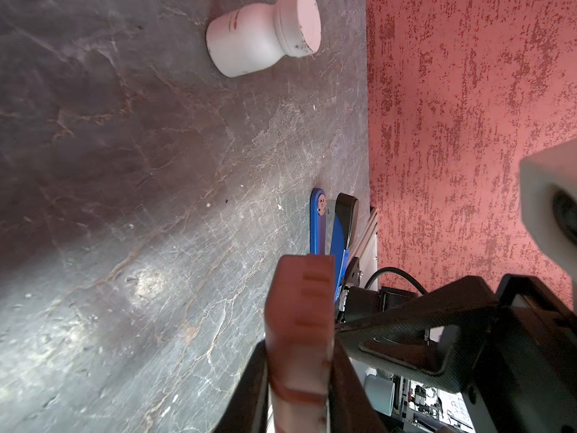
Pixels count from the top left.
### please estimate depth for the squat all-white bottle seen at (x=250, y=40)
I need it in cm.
about 15.4 centimeters

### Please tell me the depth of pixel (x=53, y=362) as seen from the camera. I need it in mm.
about 116 millimeters

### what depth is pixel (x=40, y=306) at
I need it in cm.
about 11.0 centimeters

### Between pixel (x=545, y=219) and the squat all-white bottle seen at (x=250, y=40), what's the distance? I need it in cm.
about 16.8 centimeters

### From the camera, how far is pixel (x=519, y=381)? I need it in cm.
about 9.6 centimeters

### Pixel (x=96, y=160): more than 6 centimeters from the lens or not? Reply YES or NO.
YES

